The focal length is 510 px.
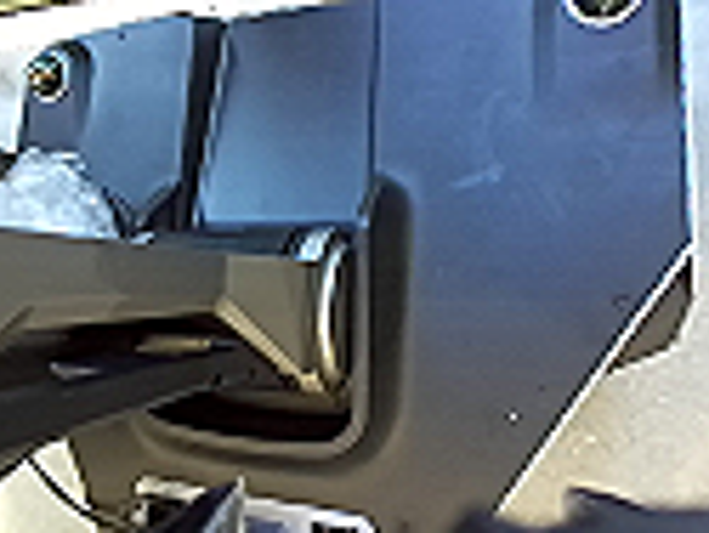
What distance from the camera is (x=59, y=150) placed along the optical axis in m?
0.539

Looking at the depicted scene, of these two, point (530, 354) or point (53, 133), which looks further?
point (53, 133)

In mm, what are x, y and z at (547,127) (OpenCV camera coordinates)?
(149, -108, 405)

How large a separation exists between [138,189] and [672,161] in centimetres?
46.6

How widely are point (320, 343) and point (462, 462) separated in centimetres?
14.0

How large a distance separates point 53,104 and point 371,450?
48.9 centimetres

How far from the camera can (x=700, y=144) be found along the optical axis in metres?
0.618

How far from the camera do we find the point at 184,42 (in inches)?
20.36

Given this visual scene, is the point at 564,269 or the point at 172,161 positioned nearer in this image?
the point at 564,269

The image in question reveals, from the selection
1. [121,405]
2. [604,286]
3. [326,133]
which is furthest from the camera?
[326,133]

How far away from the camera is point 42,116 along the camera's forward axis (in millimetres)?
549

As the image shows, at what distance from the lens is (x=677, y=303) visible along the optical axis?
376 mm

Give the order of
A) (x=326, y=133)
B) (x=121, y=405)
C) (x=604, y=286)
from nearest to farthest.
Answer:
(x=121, y=405) < (x=604, y=286) < (x=326, y=133)

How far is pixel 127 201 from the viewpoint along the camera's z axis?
51.2 cm

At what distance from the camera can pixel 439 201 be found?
1.368 feet

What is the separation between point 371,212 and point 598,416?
417mm

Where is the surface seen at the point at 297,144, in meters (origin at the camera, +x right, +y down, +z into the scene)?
(-0.055, -0.118, 0.492)

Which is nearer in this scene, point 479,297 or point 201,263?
point 201,263

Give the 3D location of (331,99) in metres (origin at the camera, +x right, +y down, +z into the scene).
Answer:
(-0.022, -0.158, 0.483)

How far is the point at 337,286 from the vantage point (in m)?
0.379

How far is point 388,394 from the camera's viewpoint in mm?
400

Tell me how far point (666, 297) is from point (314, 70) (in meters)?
0.357

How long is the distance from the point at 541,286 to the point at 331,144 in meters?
0.222
